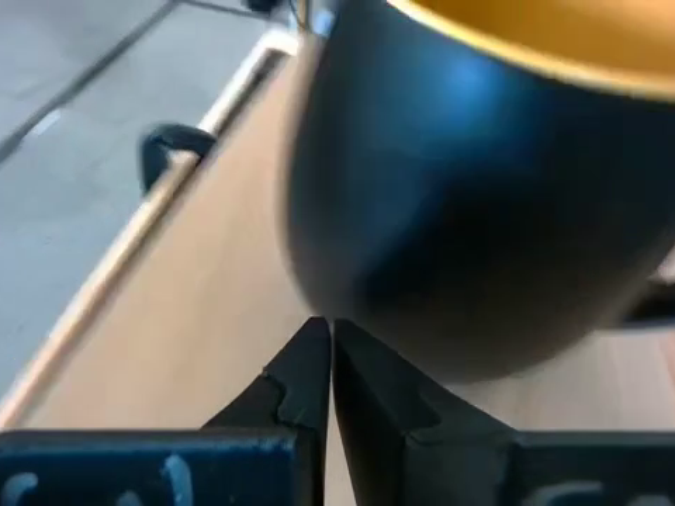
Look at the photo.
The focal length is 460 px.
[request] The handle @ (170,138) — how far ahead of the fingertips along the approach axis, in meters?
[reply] approx. 0.324m
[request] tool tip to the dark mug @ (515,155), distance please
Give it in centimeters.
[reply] approx. 5.6cm
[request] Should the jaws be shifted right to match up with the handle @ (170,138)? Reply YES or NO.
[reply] NO
